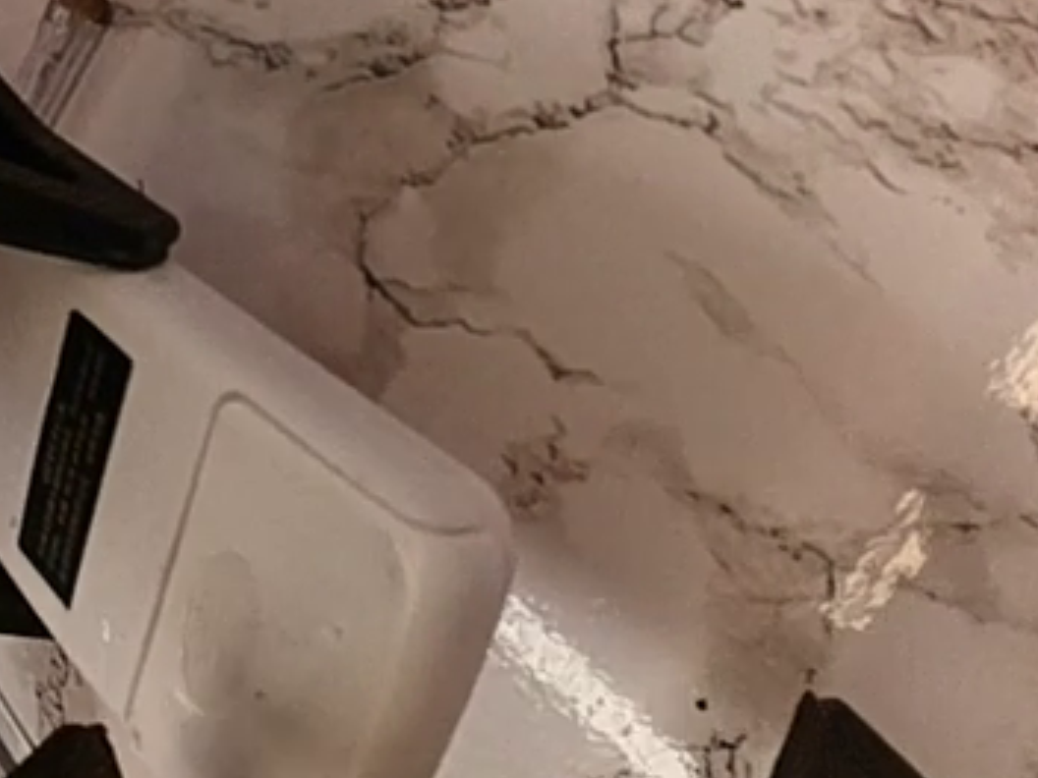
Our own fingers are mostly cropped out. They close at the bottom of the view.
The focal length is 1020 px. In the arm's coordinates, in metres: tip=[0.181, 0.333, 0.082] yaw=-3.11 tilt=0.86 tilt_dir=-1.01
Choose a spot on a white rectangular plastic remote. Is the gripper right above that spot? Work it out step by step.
White rectangular plastic remote: pixel (263, 564)
Where the gripper would land: (451, 770)
Error right in the image ~ -0.016 m
Error up in the image ~ 0.022 m
Image right, in the arm's axes = (cos(yaw), sin(yaw)) = (cos(-3.11), sin(-3.11)) = (-1.000, -0.032)
Image up, in the arm's axes = (-sin(yaw), cos(yaw)) = (0.032, -1.000)
Move = error right * image right + error up * image up = -0.016 * (-1.000, -0.032) + 0.022 * (0.032, -1.000) = (0.017, -0.021) m
Goal = tip + move = (0.181, 0.333) + (0.017, -0.021) = (0.198, 0.312) m
Distance to move = sqrt(0.017**2 + (-0.021)**2) = 0.027 m
Lined up (within 0.02 m)? 0.027 >= 0.02, so no
